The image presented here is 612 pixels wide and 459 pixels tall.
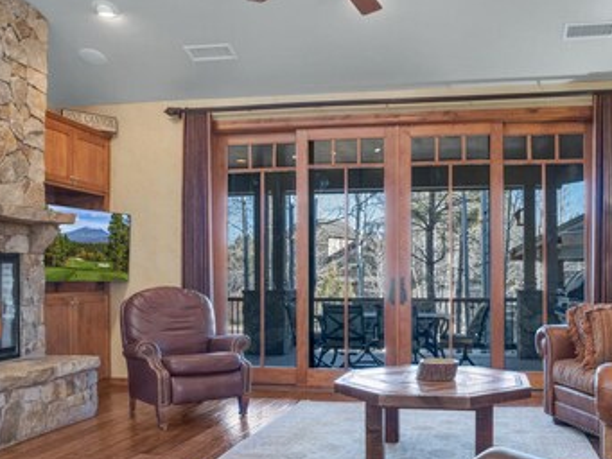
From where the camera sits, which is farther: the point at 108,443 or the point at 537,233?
the point at 537,233

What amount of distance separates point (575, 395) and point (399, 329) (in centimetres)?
219

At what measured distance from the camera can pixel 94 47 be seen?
5532mm

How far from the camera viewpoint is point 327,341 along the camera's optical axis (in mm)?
5768

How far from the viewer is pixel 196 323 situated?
4.94 m

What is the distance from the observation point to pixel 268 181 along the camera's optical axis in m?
6.07

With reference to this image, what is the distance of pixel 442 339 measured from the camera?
5.43 m

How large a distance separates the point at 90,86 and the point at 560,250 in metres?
4.67

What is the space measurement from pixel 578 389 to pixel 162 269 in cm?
415

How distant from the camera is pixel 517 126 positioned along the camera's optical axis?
17.7 ft

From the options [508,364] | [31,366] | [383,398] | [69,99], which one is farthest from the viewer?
[69,99]

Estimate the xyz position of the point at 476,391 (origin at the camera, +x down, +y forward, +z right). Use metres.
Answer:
(0.82, 2.86, 0.86)

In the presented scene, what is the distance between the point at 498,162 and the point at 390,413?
283cm

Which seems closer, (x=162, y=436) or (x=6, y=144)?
(x=162, y=436)

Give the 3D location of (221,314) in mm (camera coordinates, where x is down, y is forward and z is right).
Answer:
(868, 6052, -816)

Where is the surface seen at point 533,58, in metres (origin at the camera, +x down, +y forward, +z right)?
(-1.43, 4.92, 1.92)

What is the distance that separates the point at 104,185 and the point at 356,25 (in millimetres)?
3023

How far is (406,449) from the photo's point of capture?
11.3 ft

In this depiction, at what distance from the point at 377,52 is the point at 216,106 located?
5.73 ft

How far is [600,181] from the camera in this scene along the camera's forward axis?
496cm

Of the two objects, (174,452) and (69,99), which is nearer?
(174,452)

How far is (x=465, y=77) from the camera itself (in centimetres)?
527

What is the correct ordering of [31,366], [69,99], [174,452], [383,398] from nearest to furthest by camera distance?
[383,398] → [174,452] → [31,366] → [69,99]
